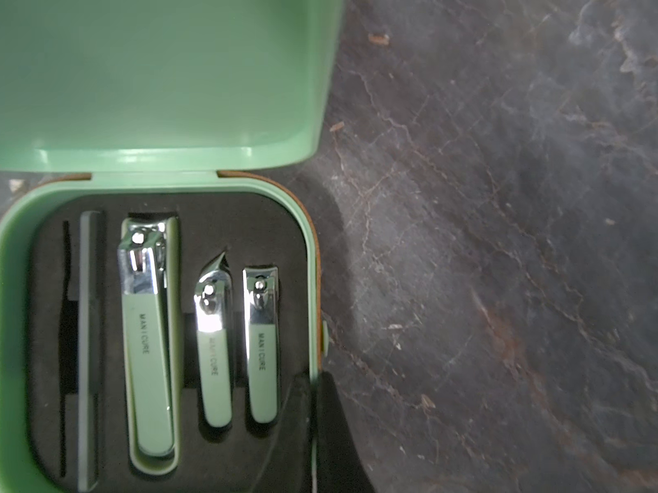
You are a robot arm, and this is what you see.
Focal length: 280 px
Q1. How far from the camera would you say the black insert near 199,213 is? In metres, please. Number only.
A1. 0.098

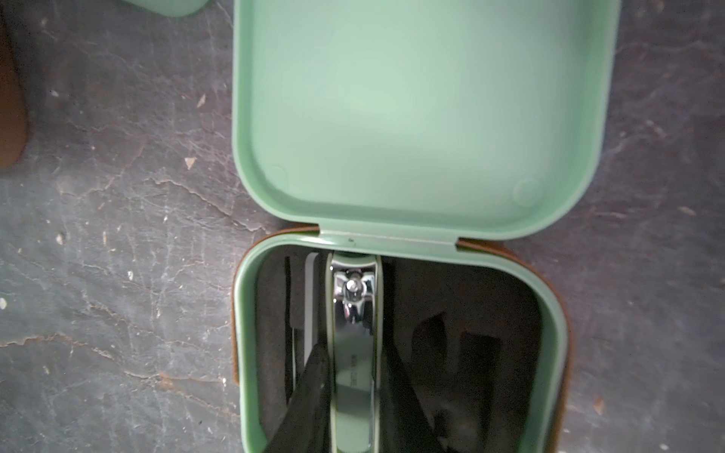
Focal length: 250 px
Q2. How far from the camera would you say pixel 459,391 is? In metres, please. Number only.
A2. 0.096

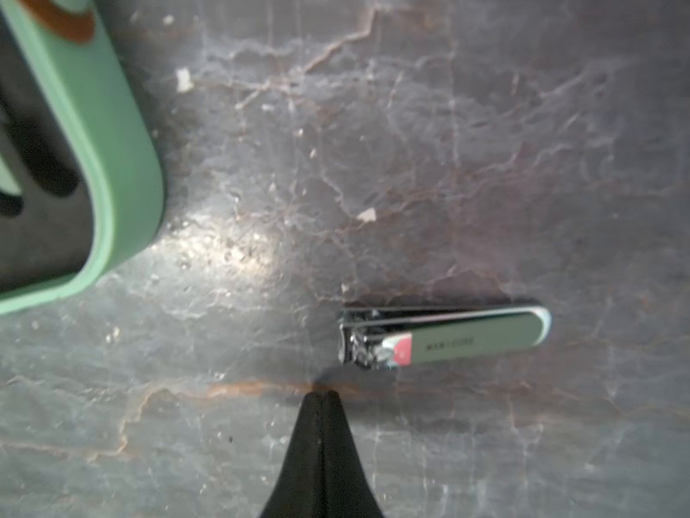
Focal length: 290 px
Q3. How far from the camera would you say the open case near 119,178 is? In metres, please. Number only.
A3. 0.062

